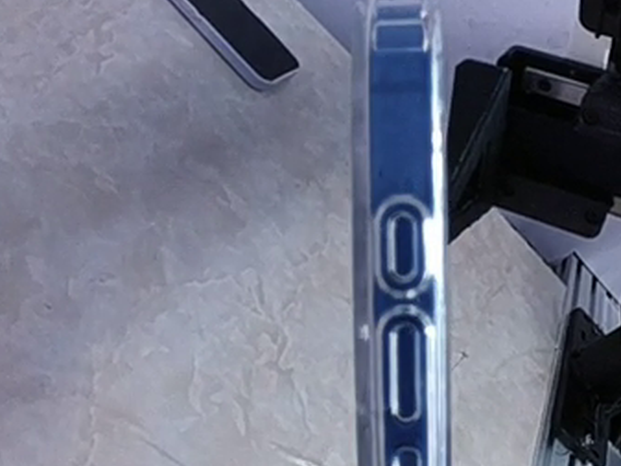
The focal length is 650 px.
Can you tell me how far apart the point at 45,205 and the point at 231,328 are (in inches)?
4.98

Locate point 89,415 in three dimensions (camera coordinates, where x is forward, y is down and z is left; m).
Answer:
(0.287, 0.085, 0.105)

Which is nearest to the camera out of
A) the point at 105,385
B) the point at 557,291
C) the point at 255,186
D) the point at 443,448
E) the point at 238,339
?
the point at 443,448

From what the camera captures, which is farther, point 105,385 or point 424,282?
point 105,385

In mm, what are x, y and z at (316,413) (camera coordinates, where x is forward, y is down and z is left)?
(373, 106, -2)

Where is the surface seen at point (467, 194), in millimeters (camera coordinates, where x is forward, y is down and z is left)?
(239, -14, -58)

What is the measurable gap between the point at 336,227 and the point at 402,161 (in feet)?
1.388

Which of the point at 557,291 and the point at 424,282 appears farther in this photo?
the point at 557,291

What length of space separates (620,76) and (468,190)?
0.077 meters

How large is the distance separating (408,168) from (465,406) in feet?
1.404

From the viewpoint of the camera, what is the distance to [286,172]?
494mm

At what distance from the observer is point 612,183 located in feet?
0.791

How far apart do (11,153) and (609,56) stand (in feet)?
1.012

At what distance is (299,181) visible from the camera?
0.497 meters

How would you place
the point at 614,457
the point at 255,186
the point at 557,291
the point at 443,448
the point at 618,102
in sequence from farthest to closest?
the point at 557,291 → the point at 614,457 → the point at 255,186 → the point at 618,102 → the point at 443,448

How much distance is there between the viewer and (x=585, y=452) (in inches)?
19.82

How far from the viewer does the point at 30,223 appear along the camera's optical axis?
1.073ft

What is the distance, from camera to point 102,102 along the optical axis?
41.0 cm

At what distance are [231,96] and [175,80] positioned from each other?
51mm

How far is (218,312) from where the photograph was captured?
0.375m

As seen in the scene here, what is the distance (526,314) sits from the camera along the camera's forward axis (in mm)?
600

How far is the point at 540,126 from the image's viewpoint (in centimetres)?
24.7

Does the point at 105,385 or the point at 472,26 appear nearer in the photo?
the point at 105,385
